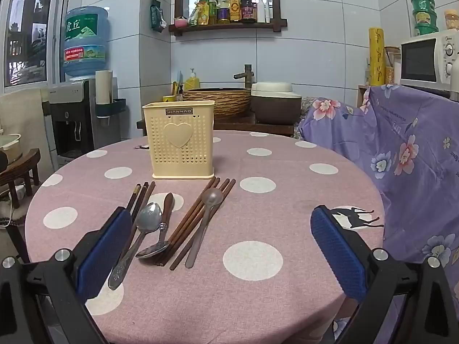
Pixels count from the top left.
To set a cup down as far from the purple floral cloth seen at (412, 138) as possible, which side of the image should it go on, right or left? Left.
Hit the purple floral cloth seen at (412, 138) from its left side, as seen in the image: would it move toward the picture's middle? No.
